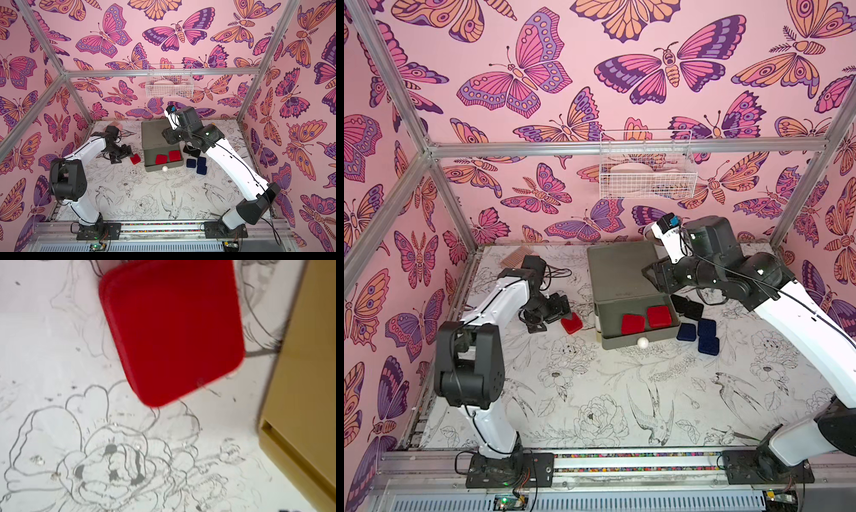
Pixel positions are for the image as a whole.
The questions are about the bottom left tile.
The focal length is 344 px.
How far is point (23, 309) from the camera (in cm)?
13.9
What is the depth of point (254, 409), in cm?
20.2
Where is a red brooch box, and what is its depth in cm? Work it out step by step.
Position in the image: (171, 321)
Edge pixels: (114, 344), (239, 298)
Size in the image = sqrt((239 - 114)^2 + (344 - 298)^2) = 133 px
Physical size ≈ 5.5 cm
Depth = focal length * physical size / size in the image = 344 * 5.5 / 133 = 14.2 cm
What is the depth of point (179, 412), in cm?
18.5
